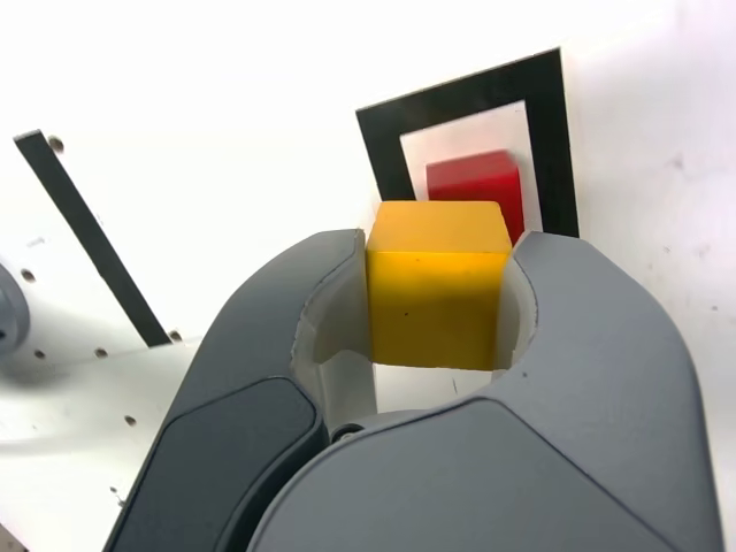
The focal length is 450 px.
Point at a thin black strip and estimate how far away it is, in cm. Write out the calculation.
Pixel: (31, 144)
Opposite edges: (26, 135), (160, 344)
Apparent size = √((160 - 26)² + (344 - 135)²) = 248 px
Actual size ≈ 14.8 cm
Distance from the camera = focal length · actual size / apparent size = 450 · 14.8 / 248 = 26.9 cm
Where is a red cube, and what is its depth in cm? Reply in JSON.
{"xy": [484, 177], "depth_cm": 19.6}
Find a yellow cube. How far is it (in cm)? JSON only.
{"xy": [449, 288], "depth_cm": 11.1}
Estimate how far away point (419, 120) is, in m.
0.222
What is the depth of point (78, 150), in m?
0.250
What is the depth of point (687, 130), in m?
0.211
